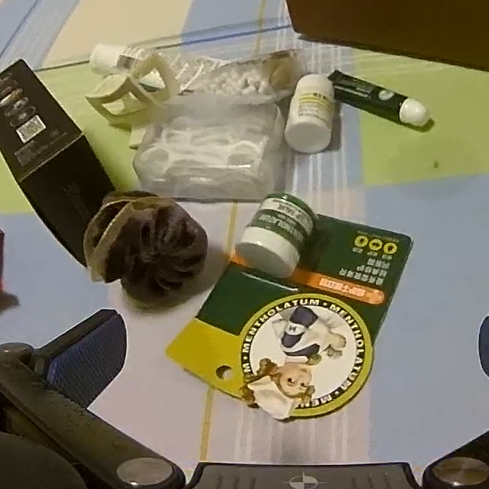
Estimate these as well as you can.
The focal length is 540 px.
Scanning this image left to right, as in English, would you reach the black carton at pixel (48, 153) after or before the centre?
before
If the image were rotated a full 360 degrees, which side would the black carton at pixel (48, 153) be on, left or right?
left
